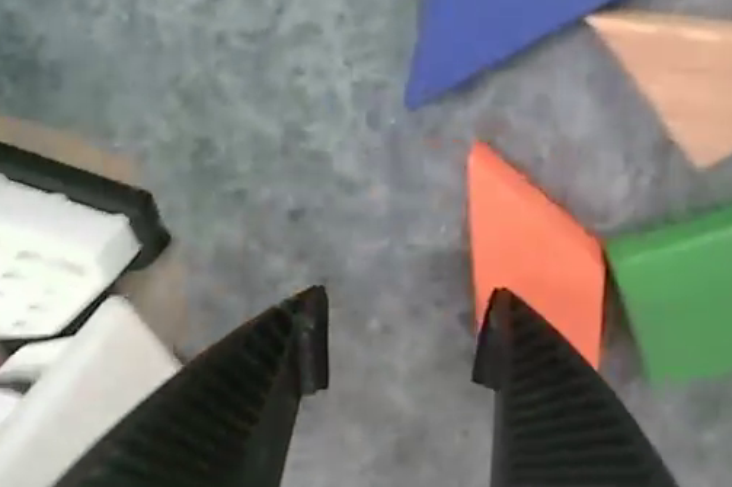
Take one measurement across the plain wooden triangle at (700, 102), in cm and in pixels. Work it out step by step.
Physical size ≈ 2.4 cm
Edges: (695, 165), (709, 19)
Apparent size = √((709 − 695)² + (165 − 19)²) = 147 px
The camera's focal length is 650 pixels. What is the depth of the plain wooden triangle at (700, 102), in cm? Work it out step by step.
Distance from the camera = focal length × physical size ÷ apparent size = 650 × 2.4 ÷ 147 = 10.6 cm
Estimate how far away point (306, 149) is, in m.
0.134
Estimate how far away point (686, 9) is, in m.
0.107
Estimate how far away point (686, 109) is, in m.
0.107
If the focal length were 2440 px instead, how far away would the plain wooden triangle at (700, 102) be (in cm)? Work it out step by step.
Distance from the camera = focal length × physical size ÷ apparent size = 2440 × 2.4 ÷ 147 = 39.8 cm
